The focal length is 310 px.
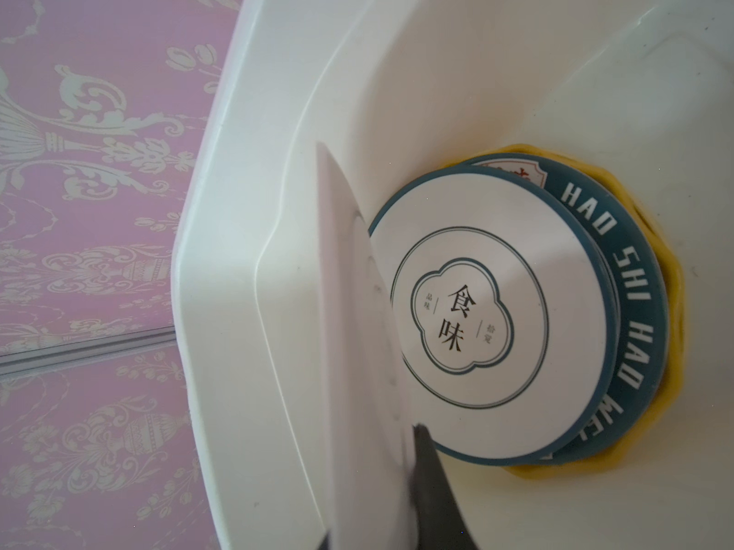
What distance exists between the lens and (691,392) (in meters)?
0.154

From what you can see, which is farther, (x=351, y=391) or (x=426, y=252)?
(x=426, y=252)

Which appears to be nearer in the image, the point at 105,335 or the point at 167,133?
the point at 167,133

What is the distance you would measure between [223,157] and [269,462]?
17.2 centimetres

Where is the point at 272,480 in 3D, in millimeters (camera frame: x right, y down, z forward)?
(-57, 118, 200)

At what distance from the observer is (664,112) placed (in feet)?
0.499

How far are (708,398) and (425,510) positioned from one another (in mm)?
190

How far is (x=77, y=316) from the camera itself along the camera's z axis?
2.172ft

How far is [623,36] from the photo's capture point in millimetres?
162

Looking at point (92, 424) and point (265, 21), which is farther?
point (92, 424)

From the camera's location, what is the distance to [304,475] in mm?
209

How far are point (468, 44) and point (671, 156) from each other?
12.4cm

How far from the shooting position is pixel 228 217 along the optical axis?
0.202 metres

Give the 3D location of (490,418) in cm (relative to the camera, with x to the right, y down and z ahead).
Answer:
(7.5, 8.1, 18.3)

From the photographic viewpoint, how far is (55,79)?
29.5 cm

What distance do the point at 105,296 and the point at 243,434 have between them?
599 mm

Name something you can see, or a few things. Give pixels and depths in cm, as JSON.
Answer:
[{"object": "teal-banded lettered plate", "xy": [633, 294], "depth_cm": 13.7}, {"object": "yellow scalloped plate", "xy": [671, 285], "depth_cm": 14.0}]

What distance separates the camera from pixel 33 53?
0.899 ft
